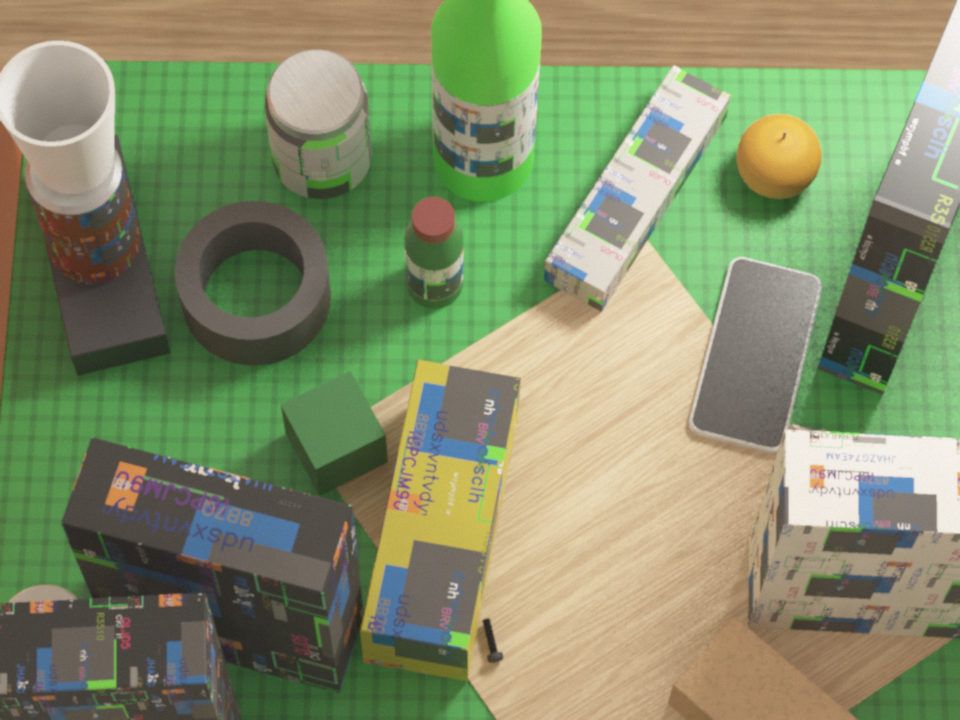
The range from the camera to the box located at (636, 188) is six feet.
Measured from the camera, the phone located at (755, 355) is six feet away.
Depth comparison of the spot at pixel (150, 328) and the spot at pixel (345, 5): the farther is the spot at pixel (345, 5).
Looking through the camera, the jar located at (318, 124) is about six feet away.
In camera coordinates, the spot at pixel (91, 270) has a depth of six feet.
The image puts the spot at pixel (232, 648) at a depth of six feet.
